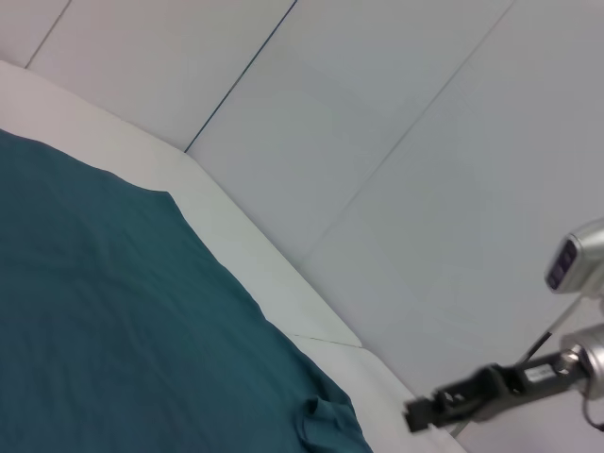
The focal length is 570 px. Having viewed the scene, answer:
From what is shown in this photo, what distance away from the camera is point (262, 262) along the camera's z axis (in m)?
0.905

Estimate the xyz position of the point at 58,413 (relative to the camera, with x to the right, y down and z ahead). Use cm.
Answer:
(-13.5, 10.5, 33.1)

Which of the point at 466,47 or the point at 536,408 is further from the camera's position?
the point at 466,47

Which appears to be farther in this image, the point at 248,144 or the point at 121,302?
the point at 248,144

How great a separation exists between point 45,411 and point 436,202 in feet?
2.290

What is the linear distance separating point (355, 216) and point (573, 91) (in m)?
0.373

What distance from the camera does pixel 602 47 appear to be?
0.814 meters

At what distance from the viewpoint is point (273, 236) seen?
3.481 ft

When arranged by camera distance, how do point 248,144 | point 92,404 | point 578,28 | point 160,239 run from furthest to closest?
point 248,144
point 578,28
point 160,239
point 92,404

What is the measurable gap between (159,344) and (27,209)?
173 mm

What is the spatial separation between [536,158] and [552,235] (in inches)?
4.55

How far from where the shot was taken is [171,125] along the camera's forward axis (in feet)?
3.717

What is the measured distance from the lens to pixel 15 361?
1.129 feet

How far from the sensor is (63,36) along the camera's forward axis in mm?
895

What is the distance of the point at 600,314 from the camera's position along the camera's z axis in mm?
762

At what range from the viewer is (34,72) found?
2.945 feet

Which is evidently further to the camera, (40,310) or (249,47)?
(249,47)

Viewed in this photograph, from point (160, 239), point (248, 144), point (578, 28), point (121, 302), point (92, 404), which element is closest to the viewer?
point (92, 404)

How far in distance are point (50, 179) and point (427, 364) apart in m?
0.584

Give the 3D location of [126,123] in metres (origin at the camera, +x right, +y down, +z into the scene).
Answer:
(-0.307, -0.196, 1.055)

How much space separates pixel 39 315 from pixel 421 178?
0.664 m

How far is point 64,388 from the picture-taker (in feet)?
1.159

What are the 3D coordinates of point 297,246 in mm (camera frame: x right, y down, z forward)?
(4, 29, 1029)
